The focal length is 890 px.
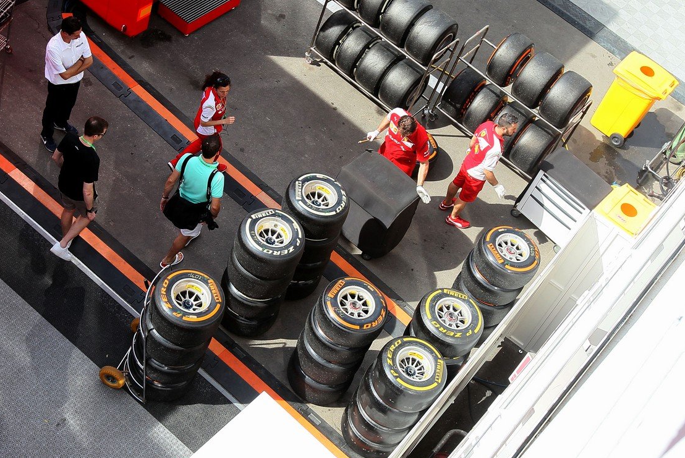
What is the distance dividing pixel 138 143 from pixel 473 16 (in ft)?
18.7

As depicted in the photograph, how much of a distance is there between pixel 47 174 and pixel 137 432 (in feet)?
10.6

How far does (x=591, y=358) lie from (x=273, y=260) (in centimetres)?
352

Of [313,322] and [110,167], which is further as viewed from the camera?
[110,167]

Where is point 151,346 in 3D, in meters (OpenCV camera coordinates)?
(-1.66, 1.02, 7.70)

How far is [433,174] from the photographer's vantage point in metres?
11.4

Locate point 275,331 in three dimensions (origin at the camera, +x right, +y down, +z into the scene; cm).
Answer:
(-71, 108, 936)

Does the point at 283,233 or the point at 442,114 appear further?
the point at 442,114

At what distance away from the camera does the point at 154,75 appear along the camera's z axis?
1116 cm

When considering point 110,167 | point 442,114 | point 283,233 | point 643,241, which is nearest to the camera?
point 643,241

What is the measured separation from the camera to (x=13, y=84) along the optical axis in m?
10.4

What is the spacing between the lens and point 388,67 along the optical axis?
1139 centimetres

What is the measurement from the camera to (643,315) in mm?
5147

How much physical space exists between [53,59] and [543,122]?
5966mm

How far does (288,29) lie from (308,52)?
0.59 meters

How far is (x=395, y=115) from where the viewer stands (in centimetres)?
1021

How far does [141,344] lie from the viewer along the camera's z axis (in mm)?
7888

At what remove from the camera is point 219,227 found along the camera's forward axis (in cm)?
991

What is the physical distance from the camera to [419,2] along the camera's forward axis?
11128 millimetres

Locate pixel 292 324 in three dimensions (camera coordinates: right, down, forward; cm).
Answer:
(-54, 101, 948)

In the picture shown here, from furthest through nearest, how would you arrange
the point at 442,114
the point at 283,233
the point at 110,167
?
the point at 442,114 → the point at 110,167 → the point at 283,233

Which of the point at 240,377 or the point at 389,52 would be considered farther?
the point at 389,52

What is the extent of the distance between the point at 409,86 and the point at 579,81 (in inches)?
82.0
